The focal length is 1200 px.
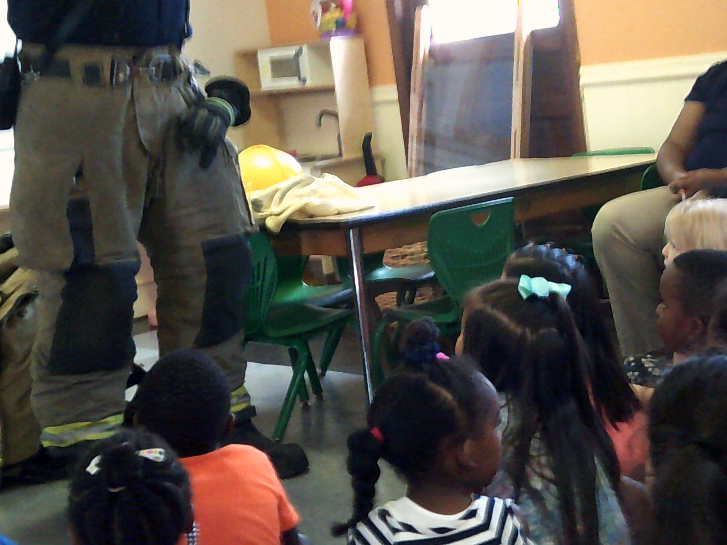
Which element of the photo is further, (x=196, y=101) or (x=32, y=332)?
(x=32, y=332)

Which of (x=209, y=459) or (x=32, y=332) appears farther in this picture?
(x=32, y=332)

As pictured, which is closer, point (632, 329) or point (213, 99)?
point (213, 99)

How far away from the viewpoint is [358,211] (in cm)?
341

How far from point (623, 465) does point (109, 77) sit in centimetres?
142

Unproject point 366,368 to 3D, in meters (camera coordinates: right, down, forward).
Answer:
(0.01, 0.27, 3.41)

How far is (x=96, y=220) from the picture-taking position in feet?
8.81

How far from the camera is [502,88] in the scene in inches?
211

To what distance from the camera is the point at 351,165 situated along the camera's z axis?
5965 mm

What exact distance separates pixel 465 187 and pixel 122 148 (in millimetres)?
1433

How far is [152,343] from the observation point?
5.19m

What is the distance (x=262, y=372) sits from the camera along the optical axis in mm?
4457

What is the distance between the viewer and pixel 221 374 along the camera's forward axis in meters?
2.04

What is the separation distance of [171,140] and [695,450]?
71.9 inches

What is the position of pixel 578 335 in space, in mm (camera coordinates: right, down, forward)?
(327, 96, 1825)

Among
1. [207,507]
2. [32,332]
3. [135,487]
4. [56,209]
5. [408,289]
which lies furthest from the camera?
[408,289]

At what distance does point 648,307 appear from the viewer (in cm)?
355

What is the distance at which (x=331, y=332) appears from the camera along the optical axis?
3.72 meters

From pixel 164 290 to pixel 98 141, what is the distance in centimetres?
44

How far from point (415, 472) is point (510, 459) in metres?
0.25

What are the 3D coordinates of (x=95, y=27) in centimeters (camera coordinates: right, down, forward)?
(-59, -54, 262)

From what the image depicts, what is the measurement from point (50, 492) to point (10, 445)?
0.17 metres

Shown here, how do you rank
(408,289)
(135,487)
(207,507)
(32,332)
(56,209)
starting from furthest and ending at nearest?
(408,289), (32,332), (56,209), (207,507), (135,487)
